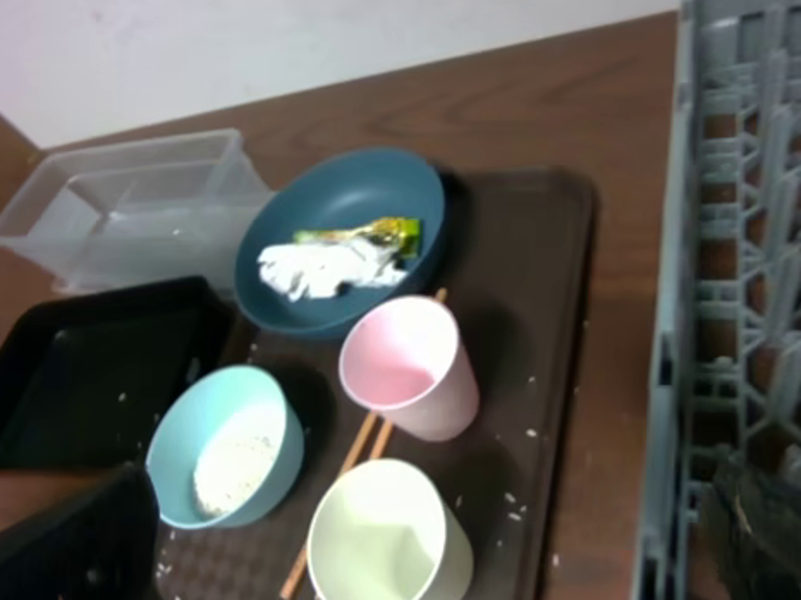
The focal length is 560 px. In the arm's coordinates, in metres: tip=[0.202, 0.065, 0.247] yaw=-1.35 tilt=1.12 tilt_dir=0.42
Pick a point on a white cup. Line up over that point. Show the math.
White cup: at (389, 549)
Going straight down, the gripper lands: below the image
Gap right in the image ≈ -0.106 m
Gap up in the image ≈ 0.053 m
Image right, in the arm's axes = (cos(yaw), sin(yaw)) = (cos(-1.35), sin(-1.35)) = (0.219, -0.976)
Image up, in the arm's axes = (-sin(yaw), cos(yaw)) = (0.976, 0.219)
Move = gap right × image right + gap up × image up = -0.106 × (0.219, -0.976) + 0.053 × (0.976, 0.219) = (0.029, 0.115) m
New position = tip + move = (0.202, 0.065) + (0.029, 0.115) = (0.231, 0.180) m
Length of the move = √(0.029² + 0.115²) = 0.119 m
Already lined up (within 0.02 m)? 0.119 ≥ 0.02, so no
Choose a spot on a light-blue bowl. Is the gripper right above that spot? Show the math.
Light-blue bowl: at (238, 389)
Going straight down, the gripper lands: below the image
Gap right in the image ≈ -0.244 m
Gap up in the image ≈ 0.184 m
Image right, in the arm's axes = (cos(yaw), sin(yaw)) = (cos(-1.35), sin(-1.35)) = (0.219, -0.976)
Image up, in the arm's axes = (-sin(yaw), cos(yaw)) = (0.976, 0.219)
Move = gap right × image right + gap up × image up = -0.244 × (0.219, -0.976) + 0.184 × (0.976, 0.219) = (0.126, 0.278) m
New position = tip + move = (0.202, 0.065) + (0.126, 0.278) = (0.328, 0.343) m
Length of the move = √(0.126² + 0.278²) = 0.305 m
Lined up (within 0.02 m)? 0.305 ≥ 0.02, so no
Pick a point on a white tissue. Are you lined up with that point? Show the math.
White tissue: at (306, 269)
Going straight down, the gripper lands: below the image
Gap right in the image ≈ -0.194 m
Gap up in the image ≈ 0.291 m
Image right, in the arm's axes = (cos(yaw), sin(yaw)) = (cos(-1.35), sin(-1.35)) = (0.219, -0.976)
Image up, in the arm's axes = (-sin(yaw), cos(yaw)) = (0.976, 0.219)
Move = gap right × image right + gap up × image up = -0.194 × (0.219, -0.976) + 0.291 × (0.976, 0.219) = (0.242, 0.253) m
New position = tip + move = (0.202, 0.065) + (0.242, 0.253) = (0.444, 0.318) m
Length of the move = √(0.242² + 0.253²) = 0.350 m
Lined up (within 0.02 m)? 0.350 ≥ 0.02, so no
